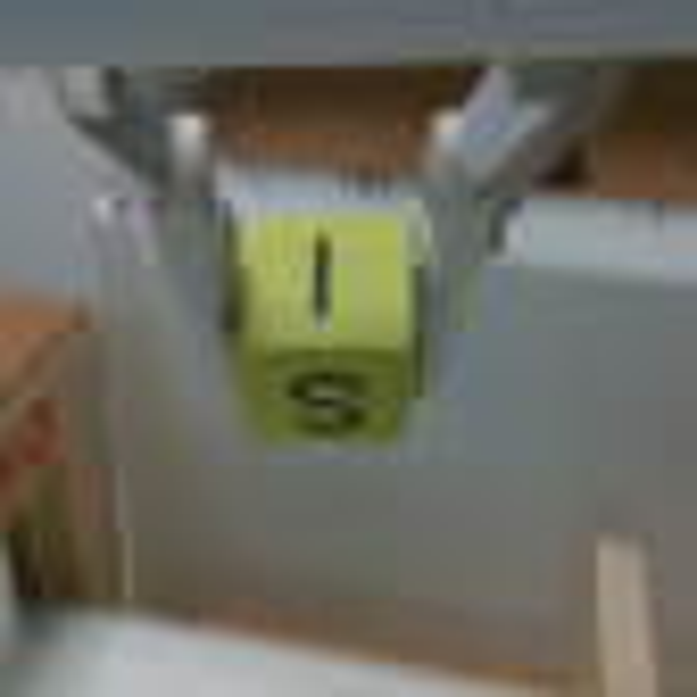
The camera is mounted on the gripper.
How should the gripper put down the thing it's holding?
Lower it gently, then open the fingers.
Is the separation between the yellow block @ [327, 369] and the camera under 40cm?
Yes
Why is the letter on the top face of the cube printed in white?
The letter on the top face isn't white; it's printed in a dark colour.
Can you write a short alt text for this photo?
A lettered cube is held between two pale gripper fingers above a blurry scene of white and wooden surfaces.
